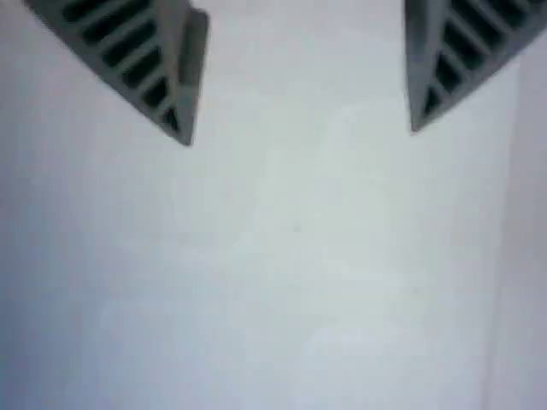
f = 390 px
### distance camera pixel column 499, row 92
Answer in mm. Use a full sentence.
In this image, the depth of pixel column 499, row 92 is roughly 277 mm.

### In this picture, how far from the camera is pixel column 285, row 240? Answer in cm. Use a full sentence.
Pixel column 285, row 240 has a depth from the camera of 26.9 cm.

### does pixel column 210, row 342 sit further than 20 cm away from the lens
Yes.

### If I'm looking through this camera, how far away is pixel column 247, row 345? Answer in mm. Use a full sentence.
The estimated depth of pixel column 247, row 345 from the camera is 258 mm.

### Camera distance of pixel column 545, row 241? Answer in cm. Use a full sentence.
The z-distance from the camera to pixel column 545, row 241 is 25.9 cm.

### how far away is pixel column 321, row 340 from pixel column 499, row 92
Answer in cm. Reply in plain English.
Straight-line distance, pixel column 499, row 92 to pixel column 321, row 340: 21.5 cm.

